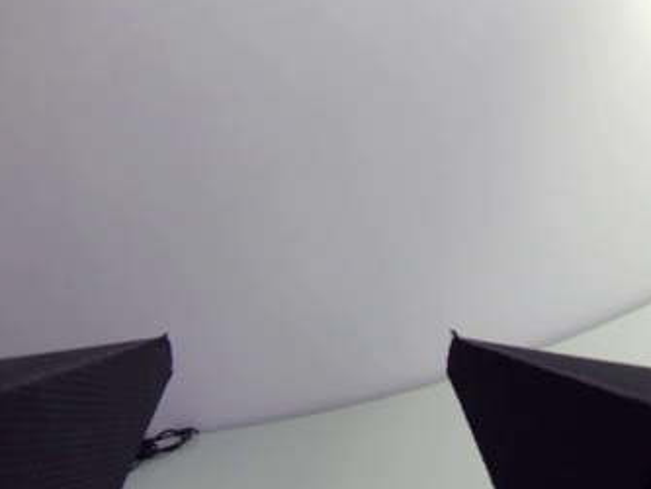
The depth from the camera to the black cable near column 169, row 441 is 78 cm.
